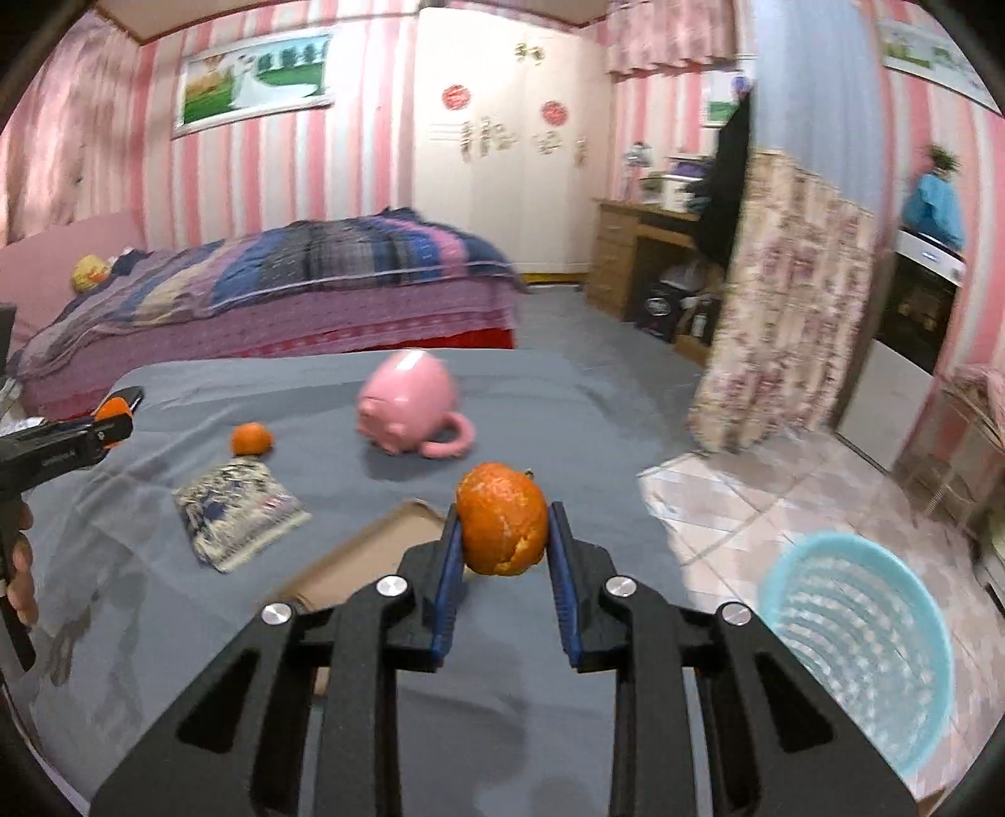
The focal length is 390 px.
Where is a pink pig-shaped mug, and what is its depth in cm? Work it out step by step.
Position in the image: (409, 398)
Edges: (357, 404), (457, 404)
Size in the image = 457 - 357 = 100 px
True size: about 8.7 cm
Depth = focal length * true size / size in the image = 390 * 8.7 / 100 = 33.9 cm
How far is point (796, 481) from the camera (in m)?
1.049
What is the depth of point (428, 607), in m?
0.072
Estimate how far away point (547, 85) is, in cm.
208.9
